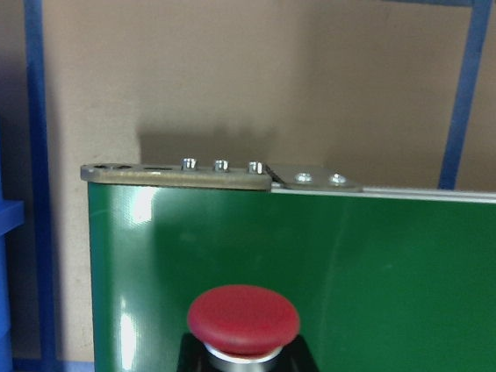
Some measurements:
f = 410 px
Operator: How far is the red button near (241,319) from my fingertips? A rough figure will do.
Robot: About 1 in.
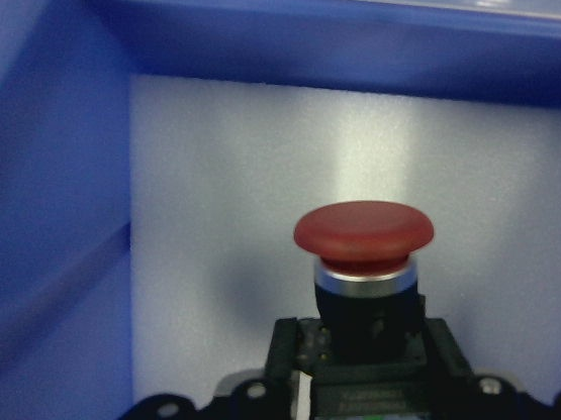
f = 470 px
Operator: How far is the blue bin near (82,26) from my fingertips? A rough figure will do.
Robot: About 5 in.
